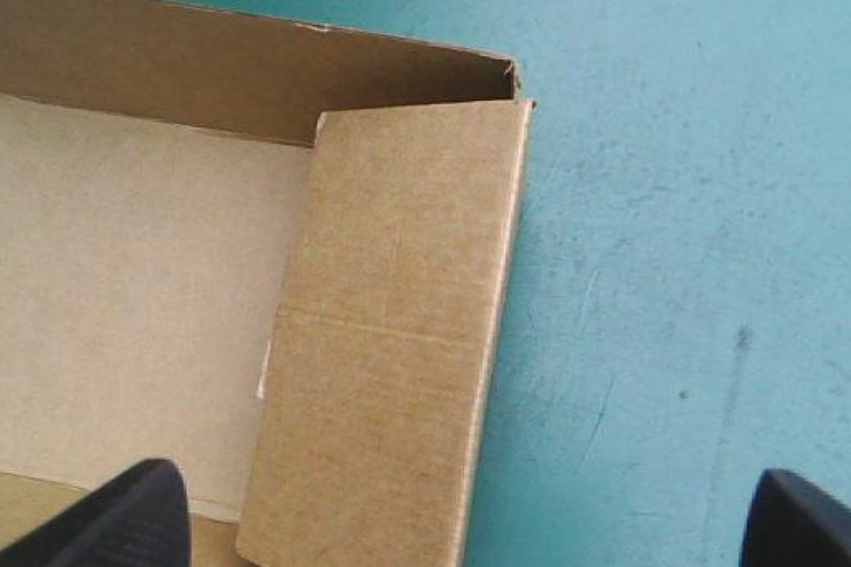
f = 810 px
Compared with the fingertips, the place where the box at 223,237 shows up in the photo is higher.
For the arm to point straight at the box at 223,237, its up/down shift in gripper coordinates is 0.034 metres down.
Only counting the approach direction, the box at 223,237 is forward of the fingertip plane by 0.275 metres.
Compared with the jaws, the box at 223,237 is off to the left.
